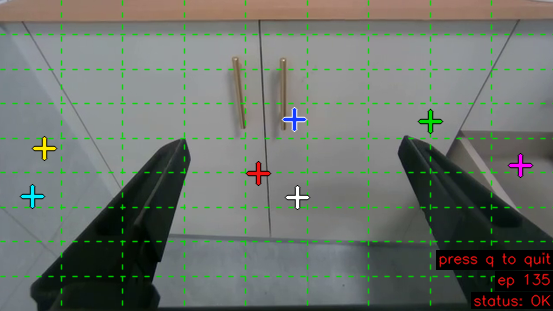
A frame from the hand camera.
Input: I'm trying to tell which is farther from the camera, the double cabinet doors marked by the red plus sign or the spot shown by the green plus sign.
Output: the double cabinet doors marked by the red plus sign
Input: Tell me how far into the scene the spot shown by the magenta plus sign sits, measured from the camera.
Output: about 73.0 centimeters
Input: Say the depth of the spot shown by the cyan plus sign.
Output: about 53.1 centimeters
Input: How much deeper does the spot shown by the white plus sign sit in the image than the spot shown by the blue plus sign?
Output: about 17.0 centimeters
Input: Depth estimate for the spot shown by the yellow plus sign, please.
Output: about 55.1 centimeters
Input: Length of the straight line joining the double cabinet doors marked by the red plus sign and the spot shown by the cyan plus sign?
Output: about 45.5 centimeters
